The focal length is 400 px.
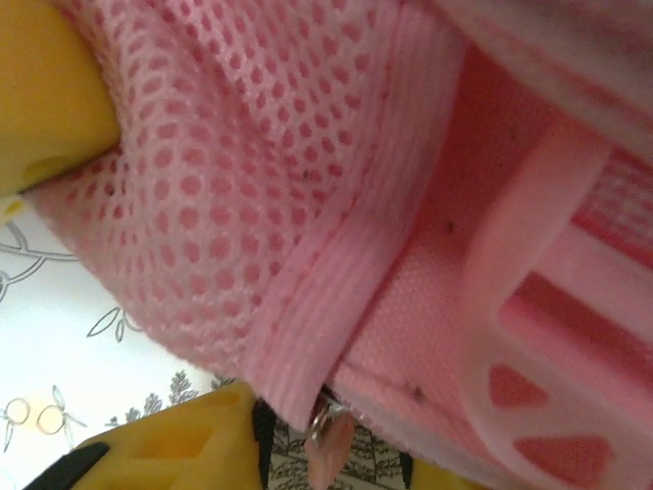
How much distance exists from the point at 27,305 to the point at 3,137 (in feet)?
0.287

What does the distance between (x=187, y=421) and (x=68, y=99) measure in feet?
0.178

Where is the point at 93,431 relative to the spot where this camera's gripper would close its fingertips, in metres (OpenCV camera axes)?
(-0.059, 0.010, 0.004)

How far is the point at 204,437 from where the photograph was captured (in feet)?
0.230

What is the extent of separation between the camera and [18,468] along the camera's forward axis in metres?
0.096

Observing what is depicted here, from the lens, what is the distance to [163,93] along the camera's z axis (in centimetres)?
5.3

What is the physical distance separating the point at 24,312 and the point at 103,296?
21mm

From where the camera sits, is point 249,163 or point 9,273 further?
point 9,273

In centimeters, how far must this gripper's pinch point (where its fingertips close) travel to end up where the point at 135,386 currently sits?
5.0

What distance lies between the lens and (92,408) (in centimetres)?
9.8

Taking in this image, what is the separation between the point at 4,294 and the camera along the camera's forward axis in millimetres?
105

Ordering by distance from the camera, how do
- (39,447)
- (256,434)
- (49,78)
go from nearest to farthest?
(49,78) → (256,434) → (39,447)

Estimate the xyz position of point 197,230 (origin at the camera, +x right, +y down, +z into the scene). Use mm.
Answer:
(-17, -2, 52)

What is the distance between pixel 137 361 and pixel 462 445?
0.081m

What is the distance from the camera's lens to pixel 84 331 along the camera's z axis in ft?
0.334

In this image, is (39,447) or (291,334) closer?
(291,334)

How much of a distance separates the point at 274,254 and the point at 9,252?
9.6cm

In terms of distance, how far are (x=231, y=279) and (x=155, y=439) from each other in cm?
3.6

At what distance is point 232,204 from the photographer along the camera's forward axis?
5.2 cm

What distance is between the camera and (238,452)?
6.3 cm

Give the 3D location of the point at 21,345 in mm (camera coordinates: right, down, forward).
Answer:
(-80, 26, 102)

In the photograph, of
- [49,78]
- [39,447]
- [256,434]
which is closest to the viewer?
[49,78]

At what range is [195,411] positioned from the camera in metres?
0.073

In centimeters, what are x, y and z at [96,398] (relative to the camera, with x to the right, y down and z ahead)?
(-5.8, 3.8, 9.9)

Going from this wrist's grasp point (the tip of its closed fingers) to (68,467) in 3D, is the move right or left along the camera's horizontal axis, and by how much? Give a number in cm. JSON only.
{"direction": "left", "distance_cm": 3.9}

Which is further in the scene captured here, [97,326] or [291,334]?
[97,326]
